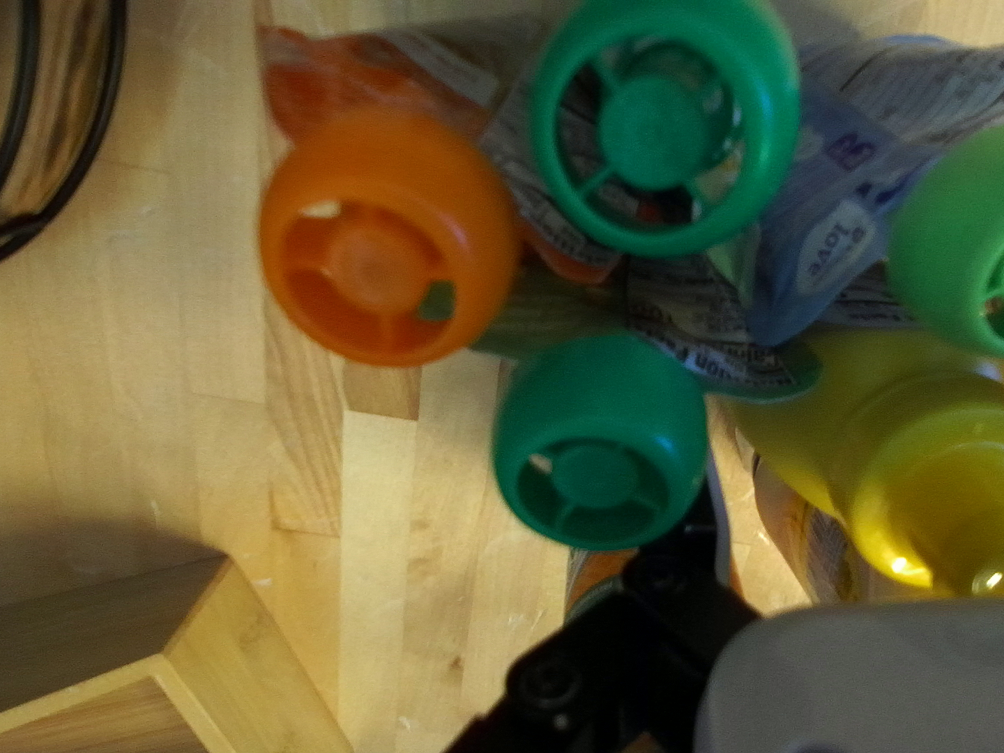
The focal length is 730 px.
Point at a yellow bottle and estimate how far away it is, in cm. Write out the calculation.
Pixel: (911, 445)
Edges: (902, 330), (902, 581)
Size in the image = 581 − 330 = 251 px
Actual size ≈ 4.8 cm
Distance from the camera = focal length × actual size / size in the image = 730 × 4.8 / 251 = 14.0 cm
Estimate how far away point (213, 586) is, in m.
0.292
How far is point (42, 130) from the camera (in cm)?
21.1
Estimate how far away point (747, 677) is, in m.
0.075
